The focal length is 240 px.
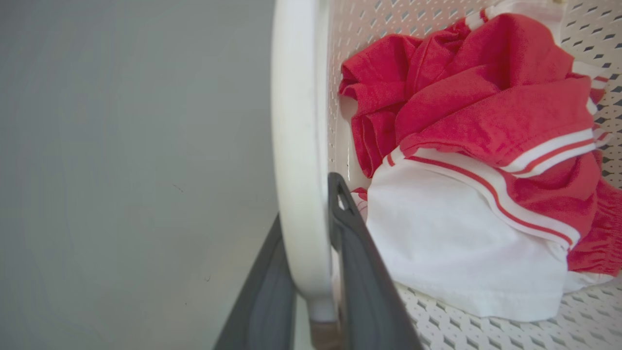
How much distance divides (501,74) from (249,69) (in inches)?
12.27

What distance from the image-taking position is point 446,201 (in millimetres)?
151

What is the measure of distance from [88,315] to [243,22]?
482 mm

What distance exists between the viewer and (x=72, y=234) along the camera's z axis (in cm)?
31.7

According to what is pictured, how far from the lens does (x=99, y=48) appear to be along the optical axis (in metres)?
0.352

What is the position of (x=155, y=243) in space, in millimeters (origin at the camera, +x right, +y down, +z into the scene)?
(-214, 107, 320)

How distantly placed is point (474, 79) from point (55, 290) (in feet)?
1.784

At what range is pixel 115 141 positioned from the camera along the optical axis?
33.5 cm

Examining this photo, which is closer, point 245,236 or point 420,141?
point 420,141

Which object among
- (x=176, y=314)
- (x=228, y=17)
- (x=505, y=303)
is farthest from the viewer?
(x=228, y=17)

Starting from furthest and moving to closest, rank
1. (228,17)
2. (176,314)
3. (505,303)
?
(228,17) → (176,314) → (505,303)

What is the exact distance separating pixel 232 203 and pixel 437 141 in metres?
0.273

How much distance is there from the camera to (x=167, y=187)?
0.330m

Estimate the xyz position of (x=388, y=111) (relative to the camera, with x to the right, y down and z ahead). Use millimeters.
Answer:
(61, -43, 185)

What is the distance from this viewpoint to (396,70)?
0.605 ft

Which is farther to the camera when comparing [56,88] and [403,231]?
[56,88]

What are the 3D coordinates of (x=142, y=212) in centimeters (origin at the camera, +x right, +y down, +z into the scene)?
(-23.5, 6.4, 32.5)

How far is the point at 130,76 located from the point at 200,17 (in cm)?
14.1

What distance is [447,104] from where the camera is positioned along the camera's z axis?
150 mm

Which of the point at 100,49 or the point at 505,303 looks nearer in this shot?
the point at 505,303

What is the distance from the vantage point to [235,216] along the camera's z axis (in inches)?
12.88

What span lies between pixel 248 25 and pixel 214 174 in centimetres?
23.7

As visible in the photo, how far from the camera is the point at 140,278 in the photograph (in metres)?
0.315
